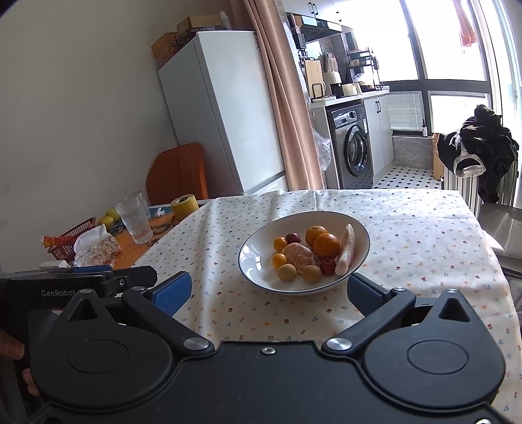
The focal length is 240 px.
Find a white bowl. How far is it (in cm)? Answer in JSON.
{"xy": [256, 253], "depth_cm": 41.3}
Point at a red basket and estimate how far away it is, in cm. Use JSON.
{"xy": [64, 252], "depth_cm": 61.5}
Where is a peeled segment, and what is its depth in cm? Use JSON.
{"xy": [346, 253], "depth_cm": 31.5}
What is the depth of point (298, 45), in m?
1.442
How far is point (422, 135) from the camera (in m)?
2.267
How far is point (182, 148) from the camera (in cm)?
132.8
